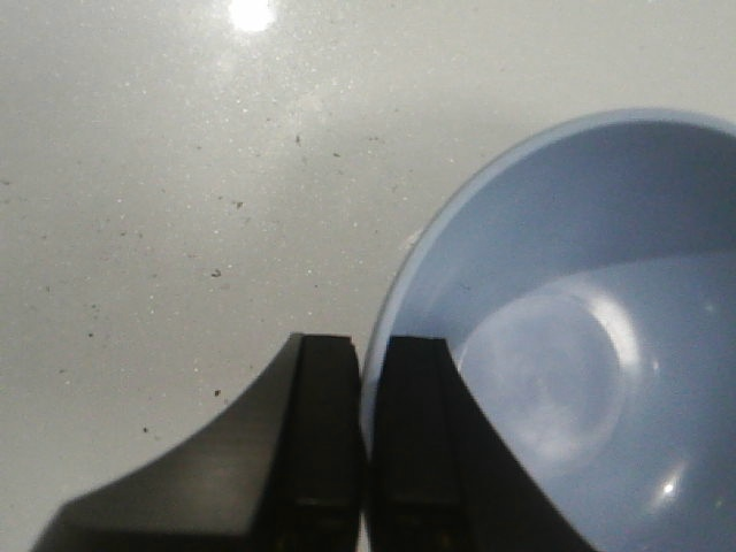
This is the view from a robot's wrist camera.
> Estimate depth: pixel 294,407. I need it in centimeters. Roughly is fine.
Maybe 9 cm.
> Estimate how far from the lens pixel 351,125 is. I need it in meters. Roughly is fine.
I'd estimate 0.19 m.
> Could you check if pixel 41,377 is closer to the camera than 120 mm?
no
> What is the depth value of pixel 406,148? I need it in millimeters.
I'd estimate 186 mm.
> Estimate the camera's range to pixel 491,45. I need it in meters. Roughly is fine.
It's 0.19 m away.
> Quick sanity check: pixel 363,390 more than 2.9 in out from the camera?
yes
